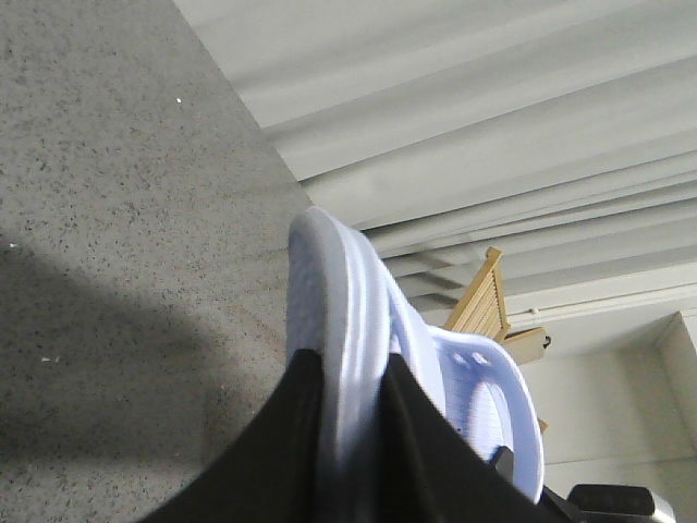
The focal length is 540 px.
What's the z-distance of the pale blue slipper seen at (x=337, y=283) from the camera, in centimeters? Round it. I'd estimate 11 cm.
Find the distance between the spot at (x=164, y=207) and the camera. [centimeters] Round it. Depth: 43 cm.
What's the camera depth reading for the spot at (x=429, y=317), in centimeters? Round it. It's 131 cm away.
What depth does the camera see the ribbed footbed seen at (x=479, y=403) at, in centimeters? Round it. About 30 cm from the camera.
